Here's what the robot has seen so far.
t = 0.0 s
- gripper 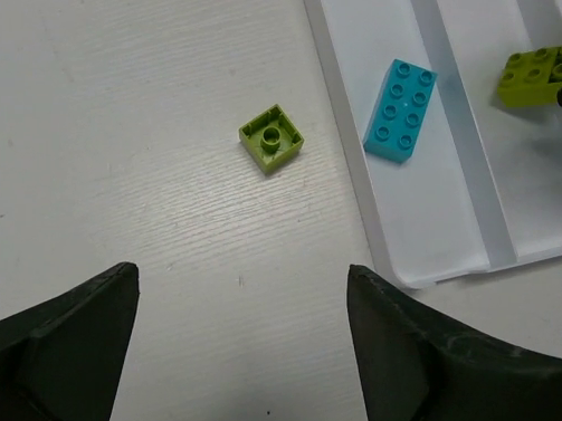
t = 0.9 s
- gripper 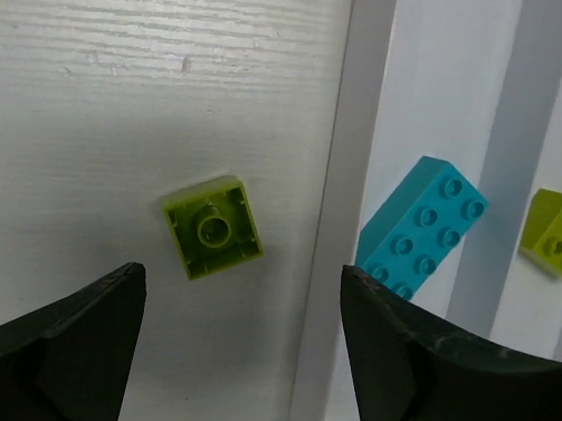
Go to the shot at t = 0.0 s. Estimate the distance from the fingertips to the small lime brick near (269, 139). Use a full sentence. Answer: The Euclidean distance from the gripper fingertips to the small lime brick near (269, 139) is 171 millimetres.
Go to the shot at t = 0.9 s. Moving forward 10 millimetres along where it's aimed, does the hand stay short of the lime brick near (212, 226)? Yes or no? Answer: yes
